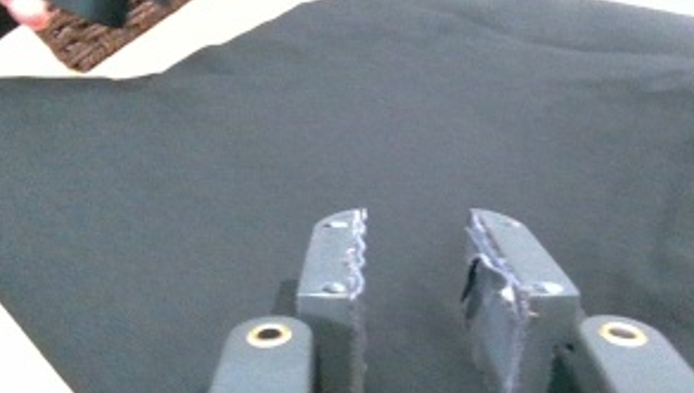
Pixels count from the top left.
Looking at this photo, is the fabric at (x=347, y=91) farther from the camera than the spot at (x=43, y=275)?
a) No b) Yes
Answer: b
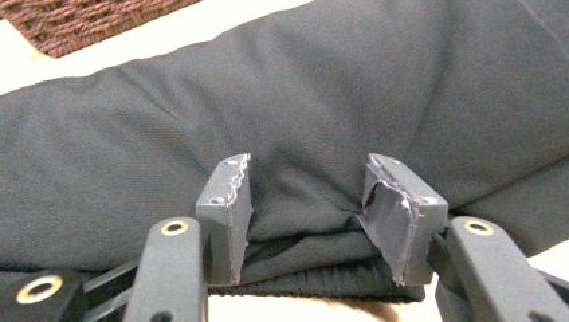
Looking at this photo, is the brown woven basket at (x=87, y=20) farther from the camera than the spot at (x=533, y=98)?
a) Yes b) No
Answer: a
